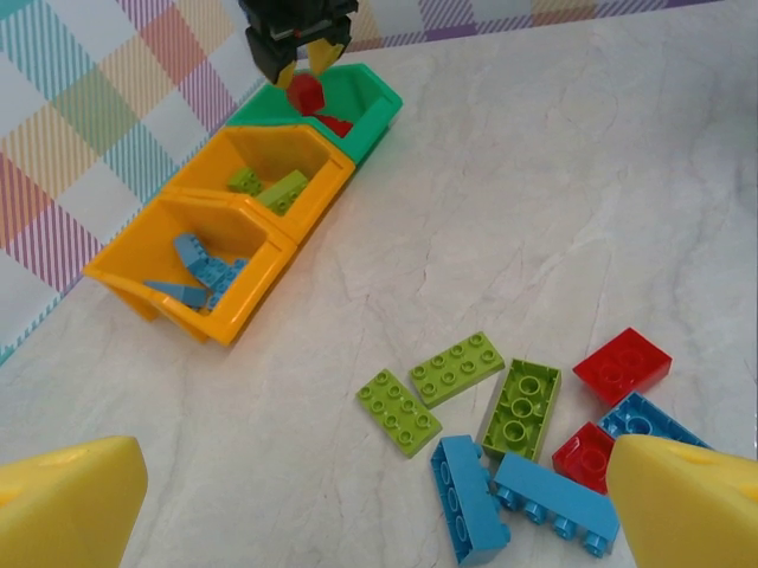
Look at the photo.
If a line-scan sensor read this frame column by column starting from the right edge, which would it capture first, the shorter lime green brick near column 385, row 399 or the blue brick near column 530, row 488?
The blue brick
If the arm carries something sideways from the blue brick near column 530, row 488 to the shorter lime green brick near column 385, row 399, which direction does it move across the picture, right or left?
Left
